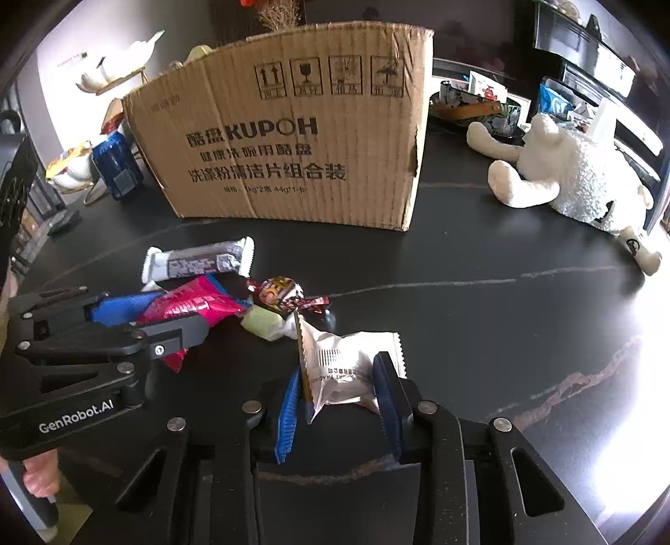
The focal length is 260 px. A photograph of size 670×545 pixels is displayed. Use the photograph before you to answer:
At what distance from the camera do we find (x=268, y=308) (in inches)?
6.02

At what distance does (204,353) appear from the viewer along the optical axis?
0.149 meters

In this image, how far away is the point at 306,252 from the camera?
0.192 meters

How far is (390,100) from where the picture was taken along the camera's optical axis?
10.8cm

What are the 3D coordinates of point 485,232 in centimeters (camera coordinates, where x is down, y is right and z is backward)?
(-5.0, 12.9, -19.7)

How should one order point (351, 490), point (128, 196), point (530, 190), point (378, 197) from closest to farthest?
point (351, 490) < point (378, 197) < point (530, 190) < point (128, 196)

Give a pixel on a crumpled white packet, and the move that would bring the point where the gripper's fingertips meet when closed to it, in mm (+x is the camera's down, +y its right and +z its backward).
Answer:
(348, 356), offset (-5, 3, 15)

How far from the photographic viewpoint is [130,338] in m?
0.081

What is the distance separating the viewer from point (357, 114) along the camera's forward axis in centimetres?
12.0

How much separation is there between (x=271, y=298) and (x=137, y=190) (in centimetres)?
35.8

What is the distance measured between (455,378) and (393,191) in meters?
0.125

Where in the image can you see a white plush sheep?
(578, 176)

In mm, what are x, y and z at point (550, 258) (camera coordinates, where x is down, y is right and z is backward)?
(-27, 195, -178)

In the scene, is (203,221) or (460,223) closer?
(460,223)

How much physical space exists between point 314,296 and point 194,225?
155mm

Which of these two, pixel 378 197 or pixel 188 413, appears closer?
pixel 188 413

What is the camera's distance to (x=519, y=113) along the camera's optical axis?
0.270m

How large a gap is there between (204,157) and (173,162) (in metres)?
0.038

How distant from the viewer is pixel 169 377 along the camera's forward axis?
0.457 feet
